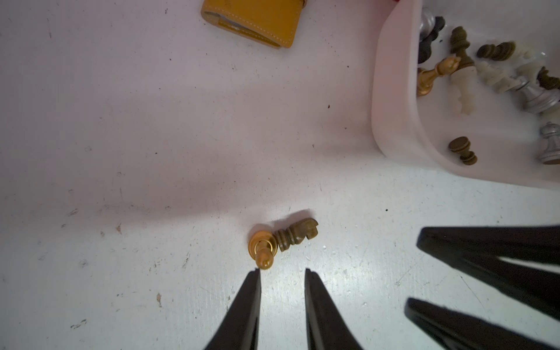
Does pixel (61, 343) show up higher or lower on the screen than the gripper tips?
lower
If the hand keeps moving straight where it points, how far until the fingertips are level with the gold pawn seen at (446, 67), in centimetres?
11.8
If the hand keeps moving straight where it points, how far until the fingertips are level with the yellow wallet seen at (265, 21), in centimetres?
13.5
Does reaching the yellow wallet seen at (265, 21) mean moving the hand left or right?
left
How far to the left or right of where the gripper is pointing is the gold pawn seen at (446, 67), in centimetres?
13.7 right
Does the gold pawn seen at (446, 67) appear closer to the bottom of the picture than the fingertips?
no
